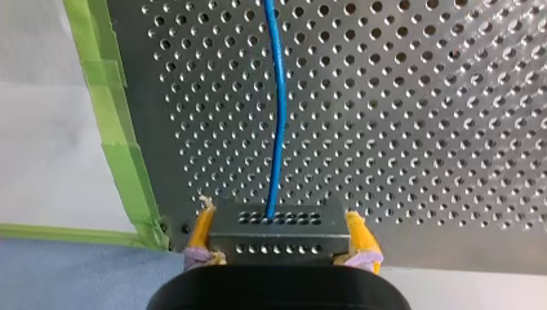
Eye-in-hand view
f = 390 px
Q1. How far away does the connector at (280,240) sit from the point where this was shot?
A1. 4.4 in

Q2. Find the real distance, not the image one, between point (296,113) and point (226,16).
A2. 4.0 in

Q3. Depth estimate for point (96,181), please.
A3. 17.8 in

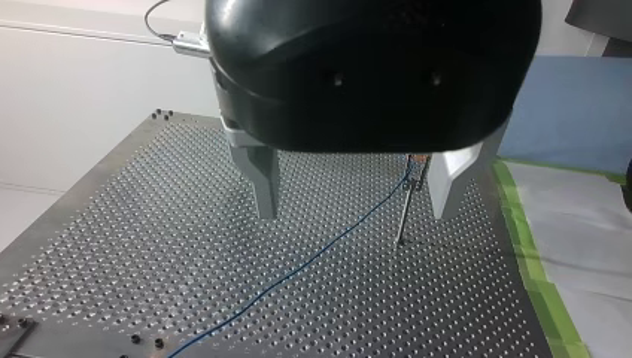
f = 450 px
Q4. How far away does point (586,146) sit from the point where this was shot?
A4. 46.1 in

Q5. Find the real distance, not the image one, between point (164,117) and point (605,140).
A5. 44.2 in

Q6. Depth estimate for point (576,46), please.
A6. 60.5 in

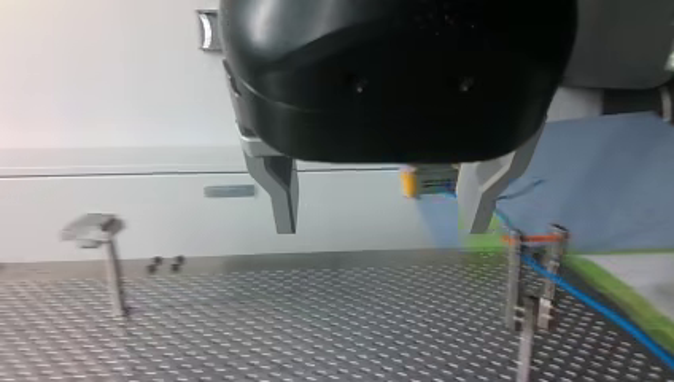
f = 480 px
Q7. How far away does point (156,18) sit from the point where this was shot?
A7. 48.9 in

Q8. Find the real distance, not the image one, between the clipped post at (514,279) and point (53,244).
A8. 44.6 in

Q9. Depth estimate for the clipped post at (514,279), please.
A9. 11.5 in

